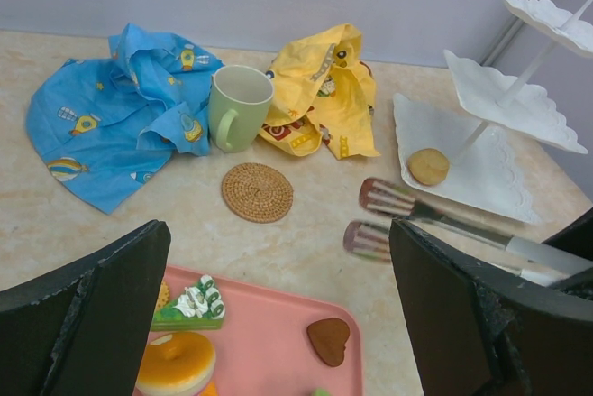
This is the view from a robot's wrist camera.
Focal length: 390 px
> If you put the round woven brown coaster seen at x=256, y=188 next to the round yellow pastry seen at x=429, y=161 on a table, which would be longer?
The round woven brown coaster
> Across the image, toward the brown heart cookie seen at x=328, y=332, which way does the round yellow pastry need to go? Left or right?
Left
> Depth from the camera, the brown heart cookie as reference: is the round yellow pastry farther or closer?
Farther
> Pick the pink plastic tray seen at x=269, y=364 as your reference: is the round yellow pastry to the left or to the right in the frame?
Right
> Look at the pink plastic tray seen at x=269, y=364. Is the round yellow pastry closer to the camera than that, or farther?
Farther
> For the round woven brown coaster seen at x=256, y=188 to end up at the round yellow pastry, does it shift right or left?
Right
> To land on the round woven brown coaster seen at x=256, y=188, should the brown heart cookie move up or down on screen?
Up
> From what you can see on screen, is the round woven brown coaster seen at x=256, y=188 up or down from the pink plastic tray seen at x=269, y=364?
Up
